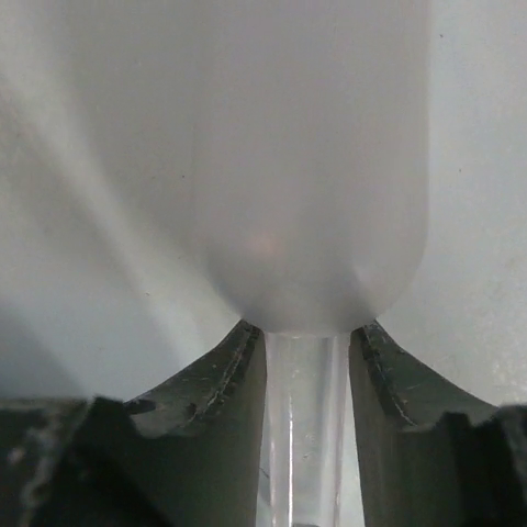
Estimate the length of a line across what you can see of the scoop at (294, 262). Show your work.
Real size ≈ 6.5 cm
Edges: (202, 262), (418, 263)
Size in the image = √((418 - 202)² + (263 - 262)²) = 216 px
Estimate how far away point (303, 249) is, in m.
0.134
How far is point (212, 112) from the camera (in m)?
0.126
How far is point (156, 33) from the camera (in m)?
0.119
